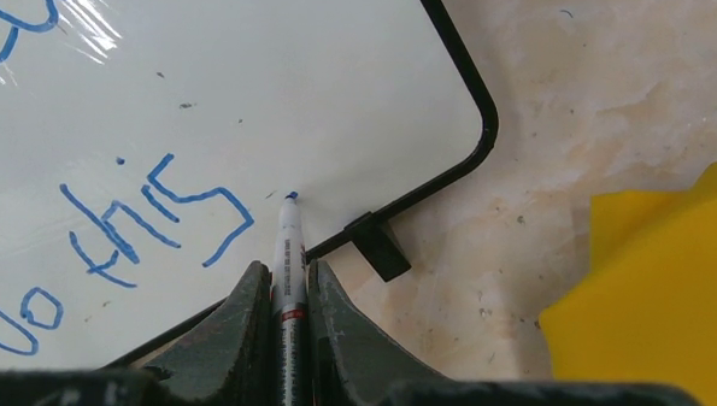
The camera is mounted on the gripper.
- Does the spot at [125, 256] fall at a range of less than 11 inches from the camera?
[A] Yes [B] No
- A
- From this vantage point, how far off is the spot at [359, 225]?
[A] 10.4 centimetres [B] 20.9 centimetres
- B
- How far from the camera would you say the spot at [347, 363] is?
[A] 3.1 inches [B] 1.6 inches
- A
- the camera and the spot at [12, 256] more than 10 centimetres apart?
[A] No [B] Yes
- B
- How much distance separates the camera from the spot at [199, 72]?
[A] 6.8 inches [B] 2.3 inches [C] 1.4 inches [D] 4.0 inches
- A
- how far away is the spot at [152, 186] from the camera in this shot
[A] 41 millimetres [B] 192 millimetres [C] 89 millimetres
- B
